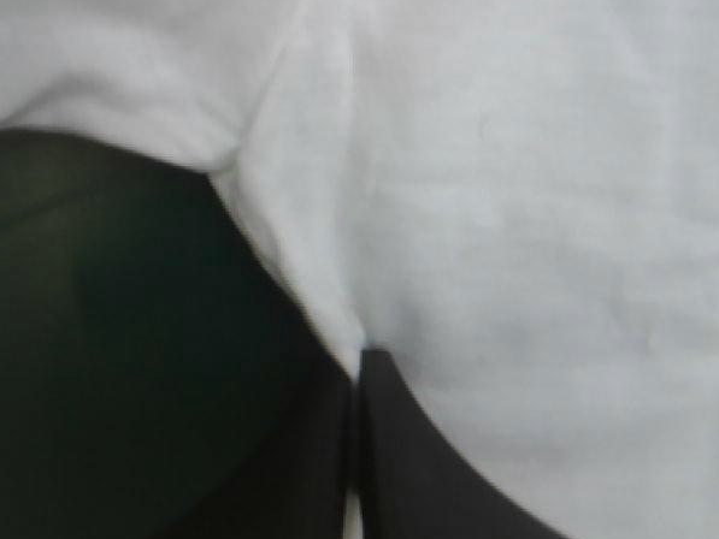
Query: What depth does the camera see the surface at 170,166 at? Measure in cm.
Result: 11 cm
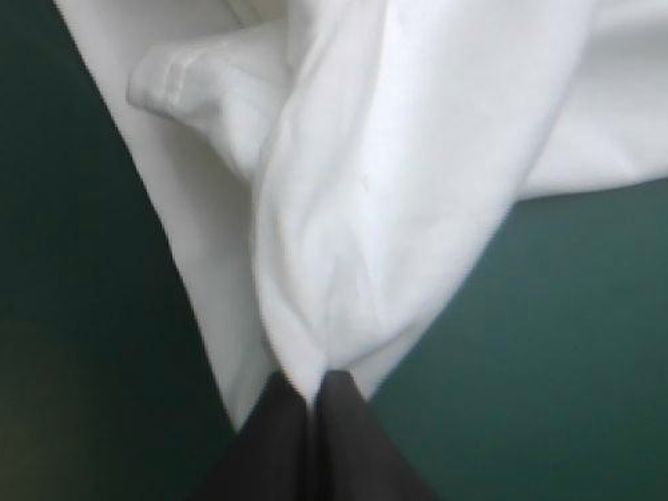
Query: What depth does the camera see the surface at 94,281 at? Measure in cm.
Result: 20 cm
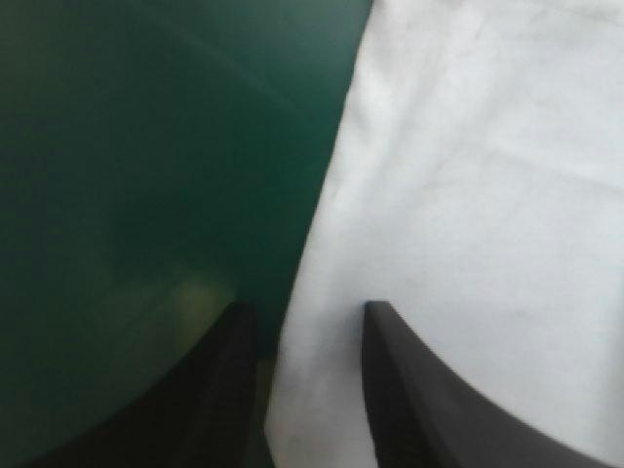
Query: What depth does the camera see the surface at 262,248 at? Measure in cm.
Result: 12 cm
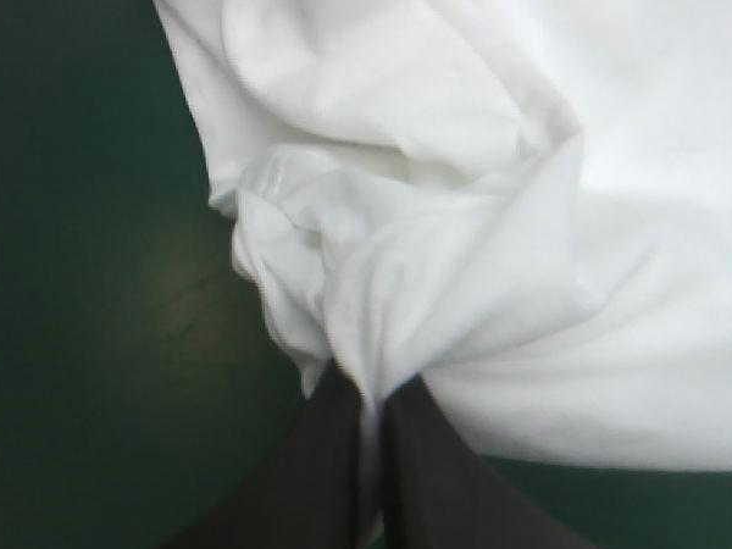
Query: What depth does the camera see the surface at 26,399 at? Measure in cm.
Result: 23 cm
